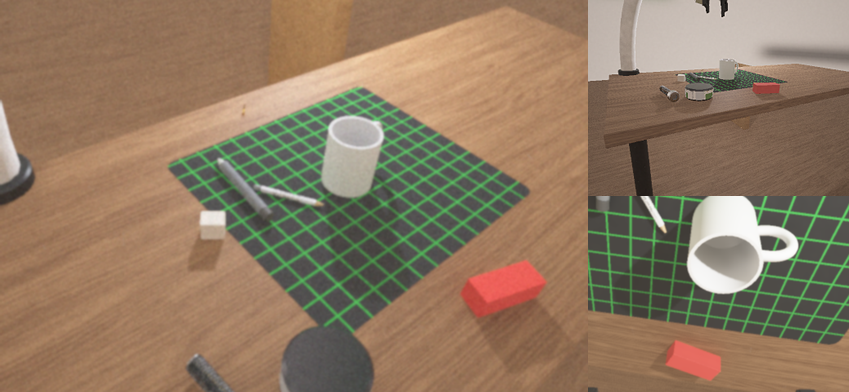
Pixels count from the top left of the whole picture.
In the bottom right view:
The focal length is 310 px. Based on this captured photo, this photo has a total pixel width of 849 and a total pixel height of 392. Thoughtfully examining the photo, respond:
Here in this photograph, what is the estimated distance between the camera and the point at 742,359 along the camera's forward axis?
53.2 cm

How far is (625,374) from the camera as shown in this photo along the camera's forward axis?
2128mm

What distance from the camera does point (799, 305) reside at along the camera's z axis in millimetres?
450

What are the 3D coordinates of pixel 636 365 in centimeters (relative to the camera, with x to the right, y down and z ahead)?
(-15.1, 13.1, 54.7)

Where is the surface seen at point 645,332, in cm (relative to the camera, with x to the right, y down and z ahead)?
(-11.9, 6.3, 48.8)

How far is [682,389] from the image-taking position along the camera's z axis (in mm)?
2237

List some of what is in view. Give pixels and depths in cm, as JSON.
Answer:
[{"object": "mug", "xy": [729, 253], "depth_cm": 37.3}]

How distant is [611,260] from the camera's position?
1.296 feet

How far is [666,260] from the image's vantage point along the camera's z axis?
397mm

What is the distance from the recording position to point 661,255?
392mm

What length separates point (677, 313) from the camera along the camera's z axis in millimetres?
459
